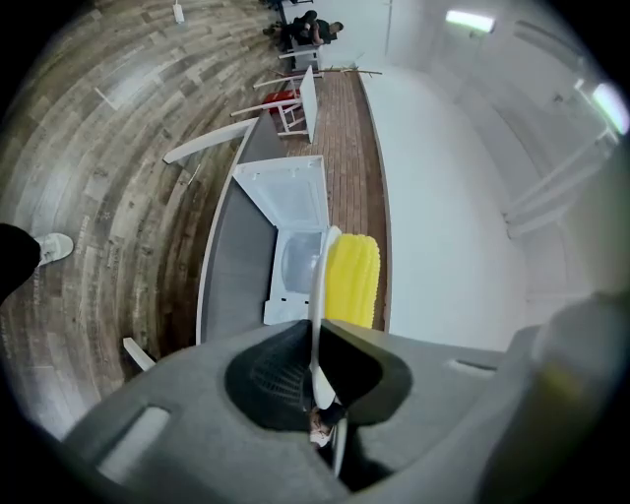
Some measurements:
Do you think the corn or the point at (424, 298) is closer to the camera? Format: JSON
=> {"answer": "corn"}
